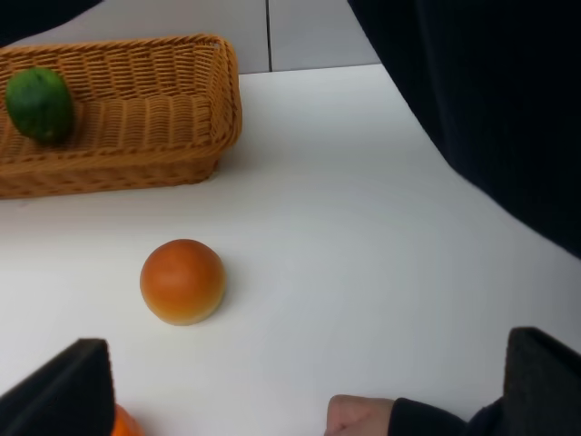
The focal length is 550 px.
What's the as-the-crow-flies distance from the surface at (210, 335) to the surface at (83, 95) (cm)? 33.6 cm.
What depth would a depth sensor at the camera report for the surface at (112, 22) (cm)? 60.6 cm.
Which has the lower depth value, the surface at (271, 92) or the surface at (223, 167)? The surface at (223, 167).
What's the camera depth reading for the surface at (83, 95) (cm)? 61.0 cm.
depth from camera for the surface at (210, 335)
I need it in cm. 42.7 cm.
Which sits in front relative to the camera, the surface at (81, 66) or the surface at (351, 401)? The surface at (351, 401).
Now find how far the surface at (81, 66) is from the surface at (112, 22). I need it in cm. 6.2 cm.
